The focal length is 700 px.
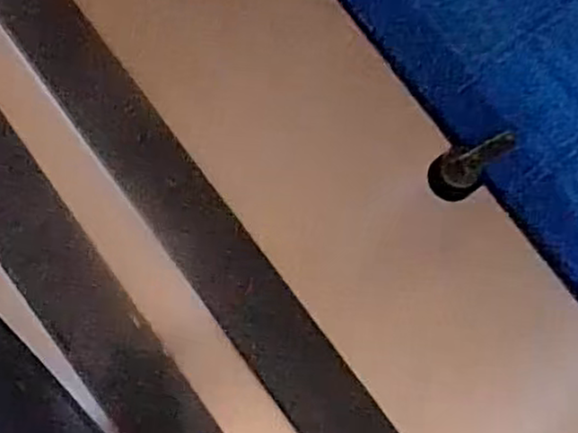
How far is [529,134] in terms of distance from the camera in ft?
1.993

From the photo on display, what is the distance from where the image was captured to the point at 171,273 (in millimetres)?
551

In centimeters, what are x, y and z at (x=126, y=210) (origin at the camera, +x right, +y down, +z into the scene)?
(-13.0, -0.5, 53.9)

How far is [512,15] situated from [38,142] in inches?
16.19

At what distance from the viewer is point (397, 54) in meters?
0.603

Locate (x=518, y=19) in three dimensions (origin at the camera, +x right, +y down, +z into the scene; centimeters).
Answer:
(18.9, -16.5, 63.5)

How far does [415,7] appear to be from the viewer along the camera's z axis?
2.022ft

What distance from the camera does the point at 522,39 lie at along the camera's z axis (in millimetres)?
633

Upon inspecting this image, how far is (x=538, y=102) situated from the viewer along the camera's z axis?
62.0cm

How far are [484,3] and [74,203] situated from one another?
38.4cm

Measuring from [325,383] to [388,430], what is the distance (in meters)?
0.059

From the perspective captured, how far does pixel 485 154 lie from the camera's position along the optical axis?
593mm

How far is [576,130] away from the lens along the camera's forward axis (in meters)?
0.621

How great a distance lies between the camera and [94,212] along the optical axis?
1.753ft

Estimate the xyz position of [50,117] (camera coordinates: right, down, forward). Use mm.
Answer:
(-188, -78, 530)
